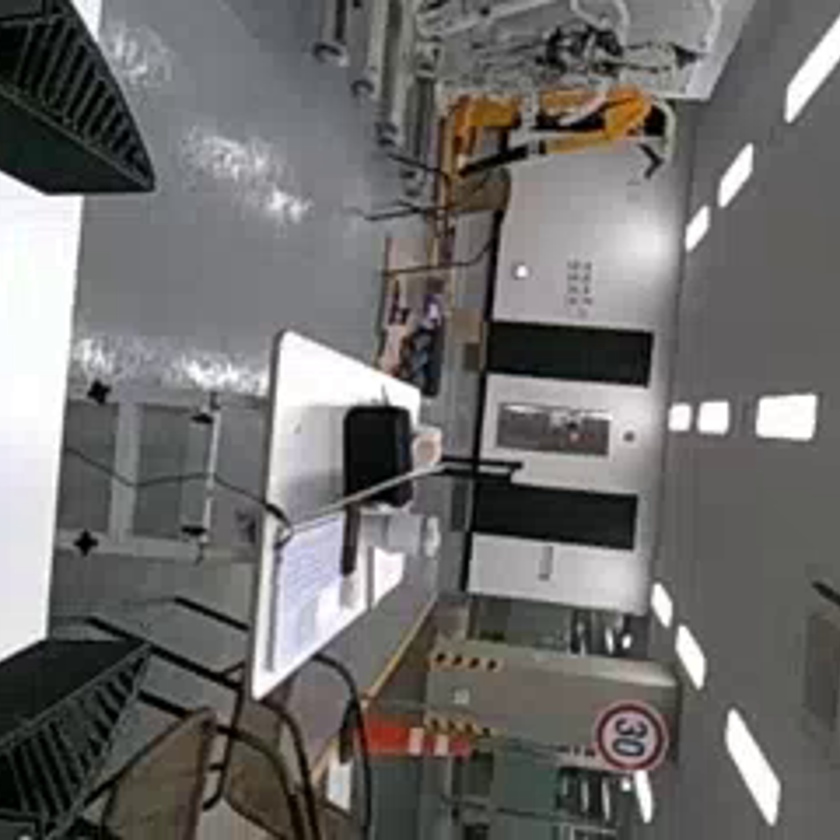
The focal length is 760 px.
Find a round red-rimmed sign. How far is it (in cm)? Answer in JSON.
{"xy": [631, 740], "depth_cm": 468.9}
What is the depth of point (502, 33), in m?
4.651
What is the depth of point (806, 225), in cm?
512.8
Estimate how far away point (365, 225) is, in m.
4.211
